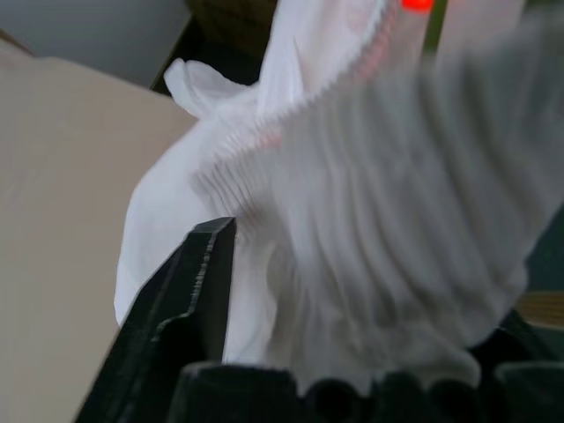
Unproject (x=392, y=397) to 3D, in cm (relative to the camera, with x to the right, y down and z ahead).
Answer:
(1.9, 3.1, 5.7)

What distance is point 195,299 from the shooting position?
0.211 feet

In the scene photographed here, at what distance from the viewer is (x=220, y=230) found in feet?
0.262

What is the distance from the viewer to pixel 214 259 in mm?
75

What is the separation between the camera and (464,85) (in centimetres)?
9.4

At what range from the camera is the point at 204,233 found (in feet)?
0.258

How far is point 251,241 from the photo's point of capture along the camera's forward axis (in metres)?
0.107

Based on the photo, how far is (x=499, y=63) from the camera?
3.67 inches

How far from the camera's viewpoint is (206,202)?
119 millimetres

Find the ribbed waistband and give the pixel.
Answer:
(370, 221)
